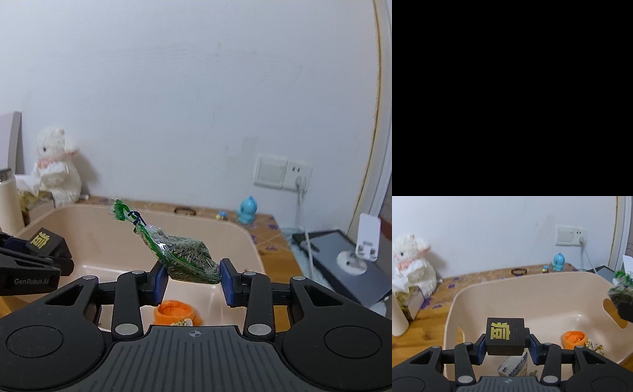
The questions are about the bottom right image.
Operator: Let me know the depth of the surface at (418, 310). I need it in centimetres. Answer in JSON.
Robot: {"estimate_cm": 38.6}
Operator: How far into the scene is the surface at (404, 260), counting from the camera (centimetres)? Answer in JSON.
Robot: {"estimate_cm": 37.2}
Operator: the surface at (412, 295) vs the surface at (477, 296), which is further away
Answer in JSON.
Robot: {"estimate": "surface at (412, 295)"}
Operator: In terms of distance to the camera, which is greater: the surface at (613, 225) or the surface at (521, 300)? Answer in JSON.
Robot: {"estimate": "surface at (613, 225)"}
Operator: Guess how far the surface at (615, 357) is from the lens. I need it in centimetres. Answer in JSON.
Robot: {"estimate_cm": 22.2}
